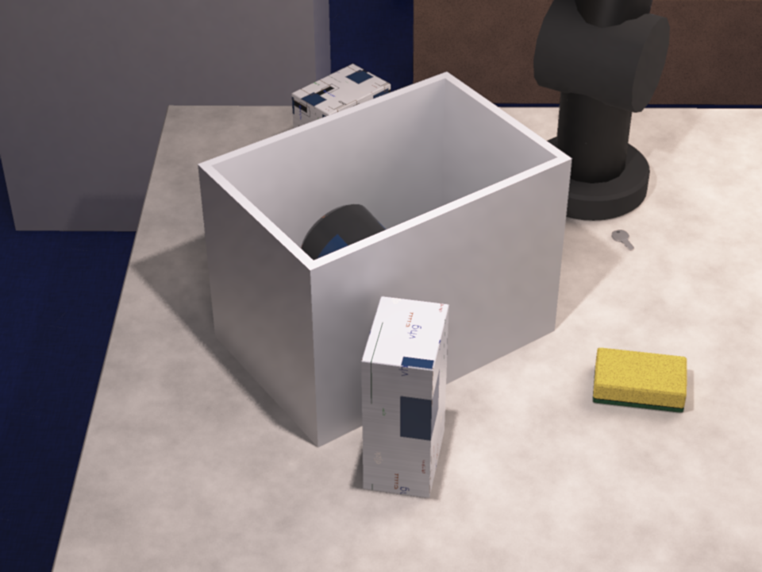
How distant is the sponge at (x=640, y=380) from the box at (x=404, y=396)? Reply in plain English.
Measured point to point, the box at (x=404, y=396) and the sponge at (x=640, y=380) are 0.29 metres apart.
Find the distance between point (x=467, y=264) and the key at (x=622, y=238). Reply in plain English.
The segment joining point (x=467, y=264) and the key at (x=622, y=238) has a length of 0.33 metres.
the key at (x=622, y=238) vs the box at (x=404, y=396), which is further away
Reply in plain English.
Given the key at (x=622, y=238) and the box at (x=404, y=396), the farther one from the lens is the key.
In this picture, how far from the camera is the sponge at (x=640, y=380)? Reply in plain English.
The z-distance from the camera to the sponge at (x=640, y=380) is 1.40 metres.
